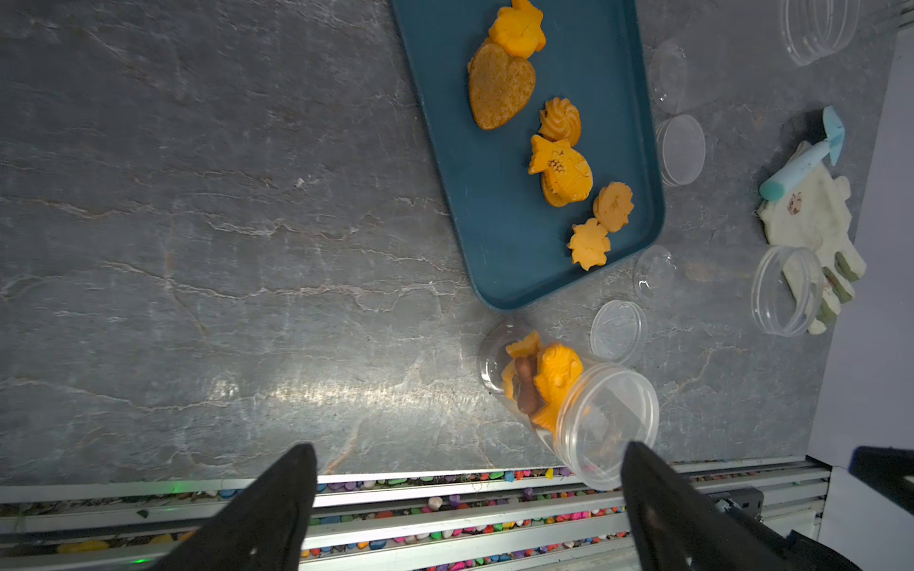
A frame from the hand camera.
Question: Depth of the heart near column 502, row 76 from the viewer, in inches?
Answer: 9.0 in, roughly.

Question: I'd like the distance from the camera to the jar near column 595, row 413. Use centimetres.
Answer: Roughly 17.1 cm.

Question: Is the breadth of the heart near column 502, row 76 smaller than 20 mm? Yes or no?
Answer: No.

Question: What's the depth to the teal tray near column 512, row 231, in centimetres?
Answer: Looks like 26.9 cm.

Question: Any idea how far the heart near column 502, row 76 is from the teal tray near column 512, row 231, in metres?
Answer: Best guess: 0.106 m.

